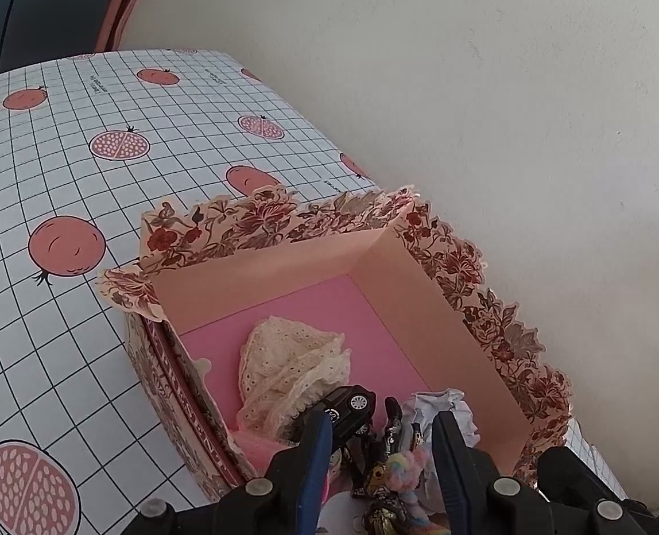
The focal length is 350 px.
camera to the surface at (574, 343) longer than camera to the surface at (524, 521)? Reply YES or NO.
YES
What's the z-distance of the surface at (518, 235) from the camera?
roughly 48.6 centimeters
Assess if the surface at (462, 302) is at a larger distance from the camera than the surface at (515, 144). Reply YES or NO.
NO
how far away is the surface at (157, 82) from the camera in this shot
roughly 44.0 centimeters
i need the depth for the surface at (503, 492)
roughly 6.2 centimeters
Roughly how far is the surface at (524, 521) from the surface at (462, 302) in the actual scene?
roughly 24.3 centimeters
